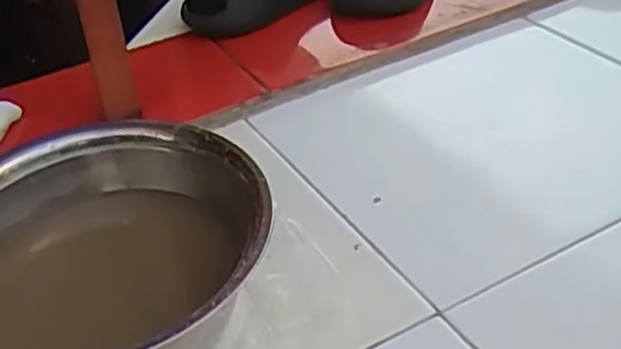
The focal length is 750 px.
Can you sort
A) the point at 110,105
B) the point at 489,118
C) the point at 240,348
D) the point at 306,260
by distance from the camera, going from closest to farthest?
the point at 240,348 → the point at 306,260 → the point at 110,105 → the point at 489,118

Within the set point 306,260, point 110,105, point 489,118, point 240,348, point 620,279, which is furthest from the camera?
point 489,118

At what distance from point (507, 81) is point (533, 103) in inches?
1.86

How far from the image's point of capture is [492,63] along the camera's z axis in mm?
986

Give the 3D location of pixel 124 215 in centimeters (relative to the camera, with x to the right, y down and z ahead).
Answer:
(-16.1, 3.5, 64.6)

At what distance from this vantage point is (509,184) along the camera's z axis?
1.110 m

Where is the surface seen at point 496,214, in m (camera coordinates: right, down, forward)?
(0.277, 0.059, 1.142)

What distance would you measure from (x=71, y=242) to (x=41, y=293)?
0.156ft

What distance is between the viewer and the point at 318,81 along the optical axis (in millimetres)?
870

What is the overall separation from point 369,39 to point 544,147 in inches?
11.52

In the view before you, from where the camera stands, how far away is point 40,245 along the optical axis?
62.6cm

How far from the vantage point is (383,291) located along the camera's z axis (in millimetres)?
594

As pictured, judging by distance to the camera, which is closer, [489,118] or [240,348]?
[240,348]

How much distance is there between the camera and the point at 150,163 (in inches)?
25.57

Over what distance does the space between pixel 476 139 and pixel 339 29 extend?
0.882 ft

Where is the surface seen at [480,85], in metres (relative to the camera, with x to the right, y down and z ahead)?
(0.224, -0.118, 1.007)

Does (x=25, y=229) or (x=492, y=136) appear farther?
(x=492, y=136)

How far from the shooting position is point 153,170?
0.650 metres

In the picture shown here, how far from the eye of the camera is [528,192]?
43.76 inches

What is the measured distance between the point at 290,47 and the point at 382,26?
119mm

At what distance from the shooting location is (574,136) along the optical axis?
102.6 centimetres

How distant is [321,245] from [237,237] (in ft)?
0.237

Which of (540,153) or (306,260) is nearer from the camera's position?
(306,260)
